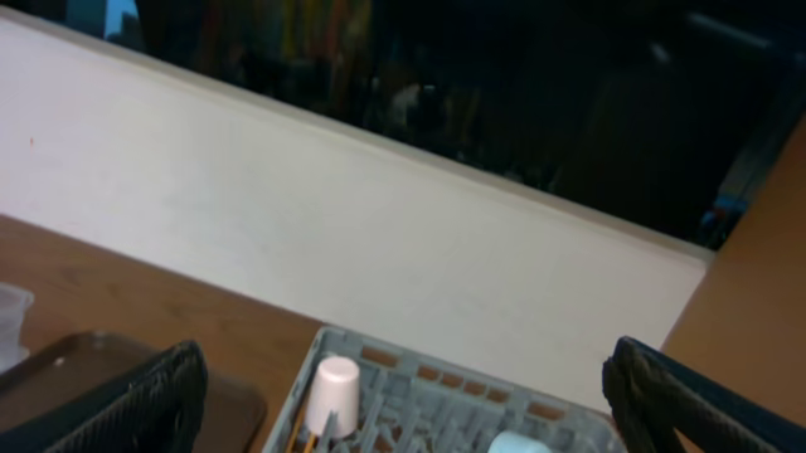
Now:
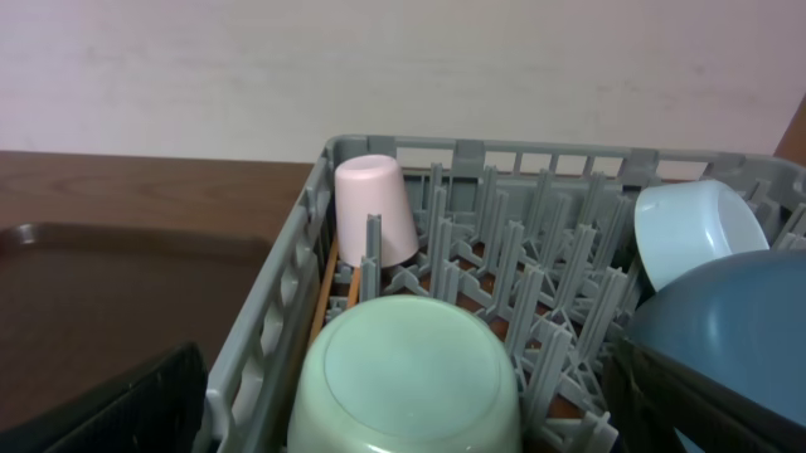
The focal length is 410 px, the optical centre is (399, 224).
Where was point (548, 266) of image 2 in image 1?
out of view
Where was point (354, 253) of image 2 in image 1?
[314, 424]
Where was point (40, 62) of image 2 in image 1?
[136, 193]
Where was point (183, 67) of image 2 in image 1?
[234, 227]
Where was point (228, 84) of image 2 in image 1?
[261, 247]
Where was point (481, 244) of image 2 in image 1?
[400, 429]
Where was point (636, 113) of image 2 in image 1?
[536, 348]
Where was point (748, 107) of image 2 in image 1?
hidden
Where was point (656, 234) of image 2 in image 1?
out of view
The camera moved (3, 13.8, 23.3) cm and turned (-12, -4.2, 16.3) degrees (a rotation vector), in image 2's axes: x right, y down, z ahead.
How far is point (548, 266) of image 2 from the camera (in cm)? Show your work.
In image 1: out of view, so can't triangulate
Estimated depth ≈ 38.4 cm
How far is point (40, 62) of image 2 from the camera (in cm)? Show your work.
In image 1: (136, 193)
Lens distortion: small
Without the rotation = (136, 193) rotated by (12, 4.2, -16.3) degrees = (162, 179)
Parallax in x = 162 - 40 = 122 px
Pixels from centre = 162 - 399 = -237 px
Depth = (focal length * move right - pixels from centre * move ahead) / parallax = (410 * 3 - (-237) * 23.3) / 122 = (1230 - (-5522.1)) / 122 = 6752.1 / 122 = 55.3 cm
